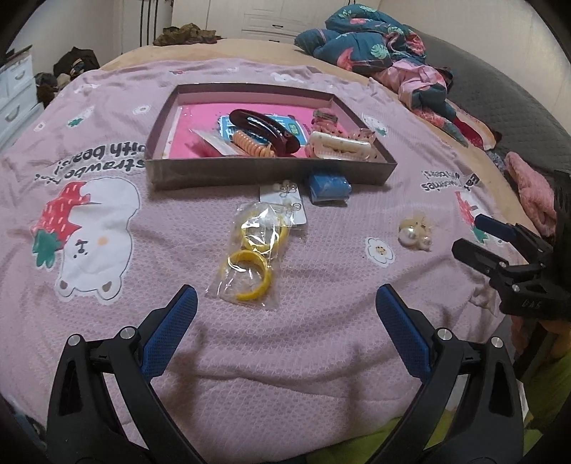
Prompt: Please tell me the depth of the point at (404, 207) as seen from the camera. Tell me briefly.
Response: Approximately 26.4 centimetres.

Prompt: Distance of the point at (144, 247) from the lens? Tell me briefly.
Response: 15.5 centimetres.

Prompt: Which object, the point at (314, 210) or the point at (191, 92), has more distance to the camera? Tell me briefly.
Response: The point at (191, 92) is deeper.

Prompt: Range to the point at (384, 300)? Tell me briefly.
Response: The camera is 10.0 centimetres from the point at (384, 300).

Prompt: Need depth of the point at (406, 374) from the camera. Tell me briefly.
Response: That's 13.2 centimetres.

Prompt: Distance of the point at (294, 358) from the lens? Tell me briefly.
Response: Roughly 12.9 centimetres.

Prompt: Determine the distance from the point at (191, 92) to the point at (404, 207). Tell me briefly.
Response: It's about 38.7 centimetres.

